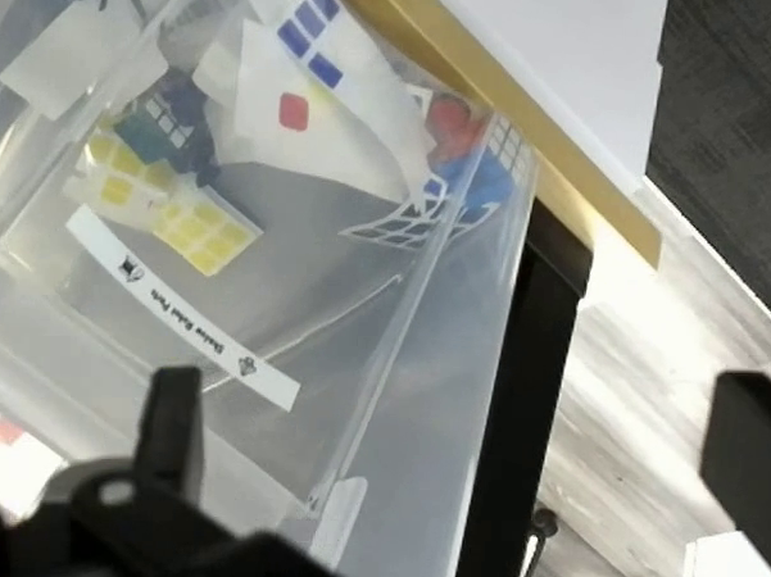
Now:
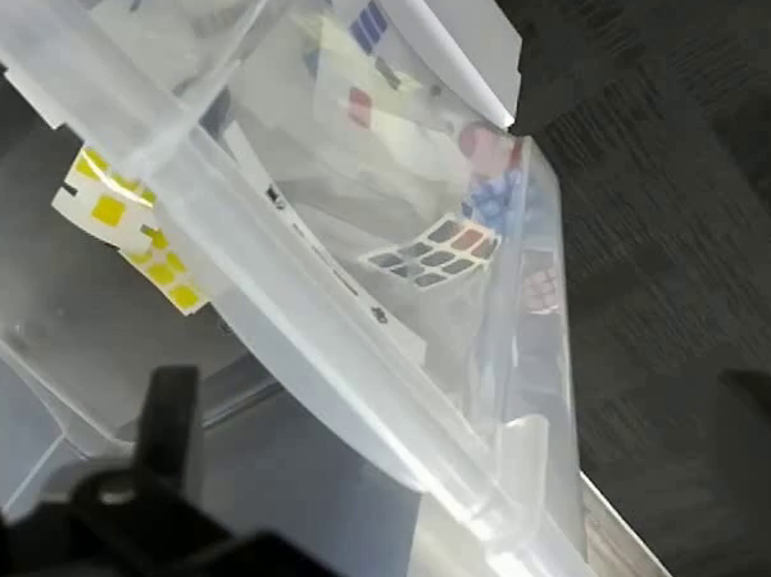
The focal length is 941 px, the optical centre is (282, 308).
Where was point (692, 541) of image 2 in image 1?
out of view
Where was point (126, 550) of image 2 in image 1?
on the gripper
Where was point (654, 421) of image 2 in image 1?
out of view
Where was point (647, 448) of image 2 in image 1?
out of view
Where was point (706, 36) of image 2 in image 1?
out of view
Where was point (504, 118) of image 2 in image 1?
out of view
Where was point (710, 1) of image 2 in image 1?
out of view
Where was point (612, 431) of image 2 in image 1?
out of view
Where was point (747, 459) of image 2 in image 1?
on the gripper
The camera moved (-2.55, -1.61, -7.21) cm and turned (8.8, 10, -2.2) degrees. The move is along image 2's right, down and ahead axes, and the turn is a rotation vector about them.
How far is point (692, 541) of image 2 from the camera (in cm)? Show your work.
Same point in image 1: out of view, so can't triangulate
Depth: about 184.8 cm
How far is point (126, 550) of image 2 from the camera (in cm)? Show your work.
Same point in image 1: it moves with the camera, so can't triangulate
Depth: about 10.4 cm
